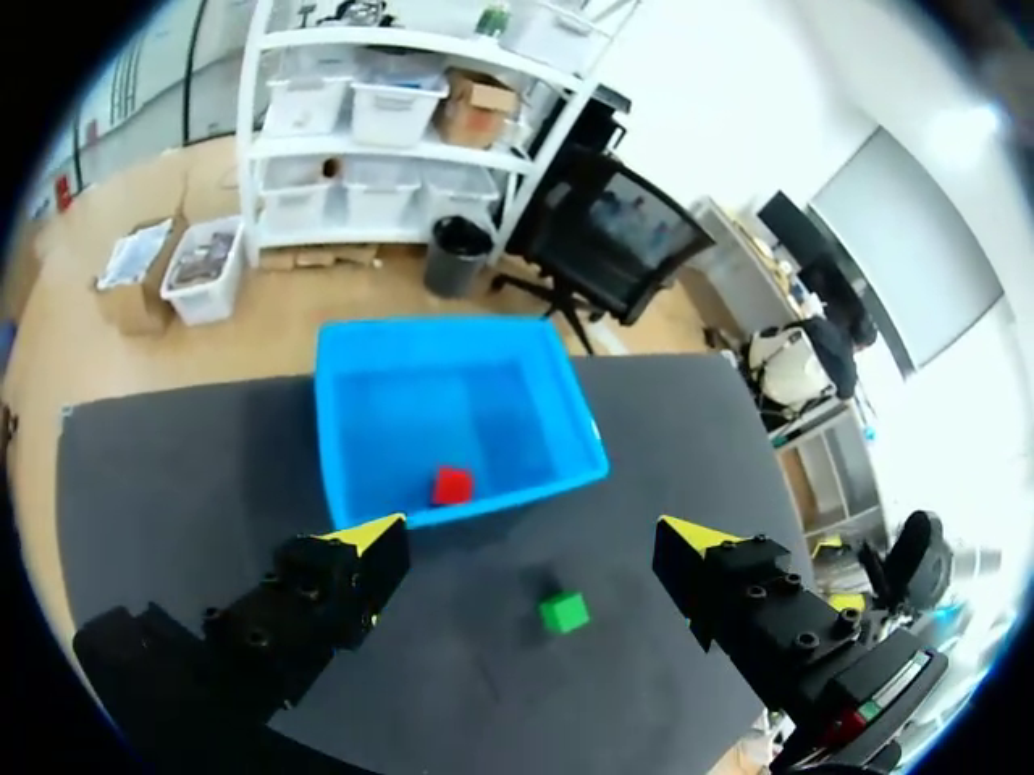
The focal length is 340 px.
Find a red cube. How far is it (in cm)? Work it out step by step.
Pixel: (454, 486)
Edges: (433, 485), (474, 485)
Apparent span = 474 - 433 = 41 px
Physical span ≈ 3.4 cm
Distance = focal length · physical span / apparent span = 340 · 3.4 / 41 = 28.2 cm
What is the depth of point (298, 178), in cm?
82.5
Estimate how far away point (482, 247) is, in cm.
126.7
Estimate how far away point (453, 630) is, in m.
0.23
